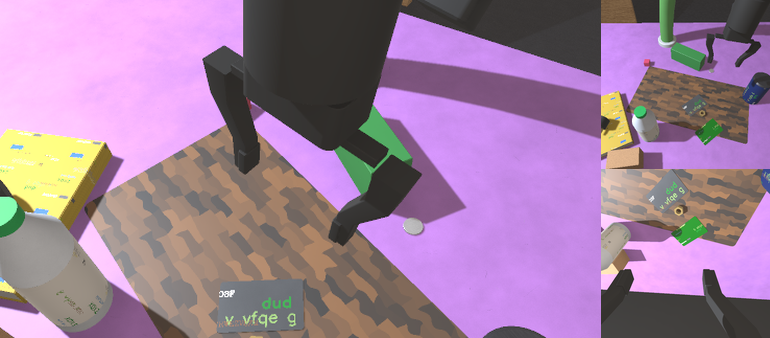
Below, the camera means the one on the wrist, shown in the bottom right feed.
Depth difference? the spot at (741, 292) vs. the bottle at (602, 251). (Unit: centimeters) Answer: Just about 20.5cm.
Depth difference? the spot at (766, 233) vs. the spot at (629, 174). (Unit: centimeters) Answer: Just about 4.6cm.
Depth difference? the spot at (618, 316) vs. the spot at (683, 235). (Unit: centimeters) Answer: Just about 26.7cm.
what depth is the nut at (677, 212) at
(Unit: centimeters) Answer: Maybe 32.9cm.
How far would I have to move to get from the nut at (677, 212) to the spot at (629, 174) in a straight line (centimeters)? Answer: They're about 12.7cm apart.
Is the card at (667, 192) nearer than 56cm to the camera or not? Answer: Yes.
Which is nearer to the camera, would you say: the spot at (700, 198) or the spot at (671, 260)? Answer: The spot at (700, 198) is closest.
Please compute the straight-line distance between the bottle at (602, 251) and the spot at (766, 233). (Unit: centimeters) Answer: Roughly 38.6cm in a straight line.
